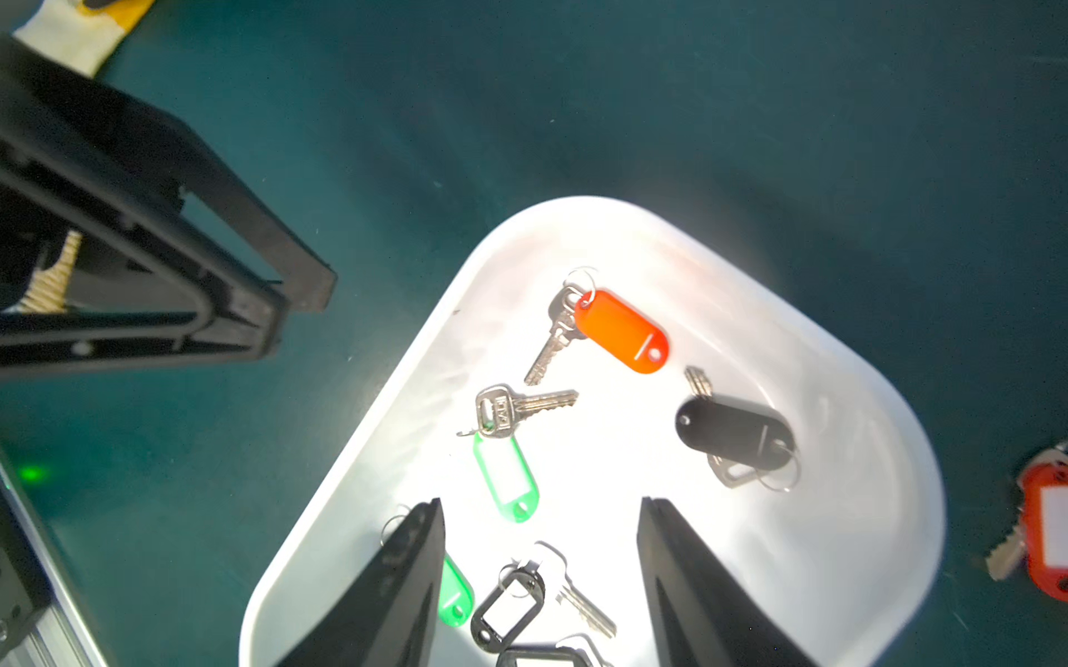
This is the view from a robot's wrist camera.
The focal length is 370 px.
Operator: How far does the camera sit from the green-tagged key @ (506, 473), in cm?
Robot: approx. 19.3 cm
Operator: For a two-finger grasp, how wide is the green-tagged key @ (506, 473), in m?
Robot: approx. 0.024 m
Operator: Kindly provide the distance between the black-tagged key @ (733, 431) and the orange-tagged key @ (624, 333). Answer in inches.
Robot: approx. 2.4 in
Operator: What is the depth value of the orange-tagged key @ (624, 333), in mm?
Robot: approx. 178 mm
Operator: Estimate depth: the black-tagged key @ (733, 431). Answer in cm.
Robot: approx. 16.6 cm
